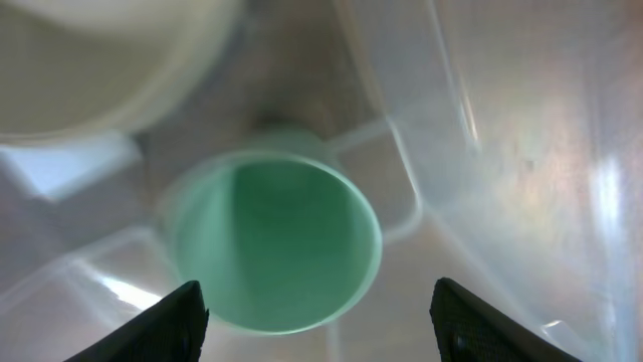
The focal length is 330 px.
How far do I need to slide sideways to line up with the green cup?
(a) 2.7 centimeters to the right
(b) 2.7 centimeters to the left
(b)
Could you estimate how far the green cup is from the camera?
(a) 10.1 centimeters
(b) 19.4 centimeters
(b)
